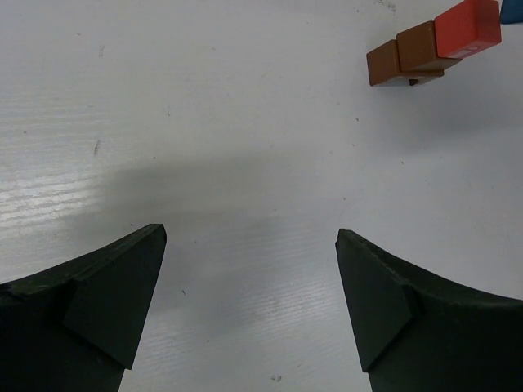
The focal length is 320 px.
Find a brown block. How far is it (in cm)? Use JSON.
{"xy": [417, 41], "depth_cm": 24.5}
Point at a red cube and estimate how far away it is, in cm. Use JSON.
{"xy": [469, 28], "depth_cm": 21.6}
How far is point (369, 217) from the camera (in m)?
0.284
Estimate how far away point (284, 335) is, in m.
0.250
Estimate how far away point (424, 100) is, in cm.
31.1
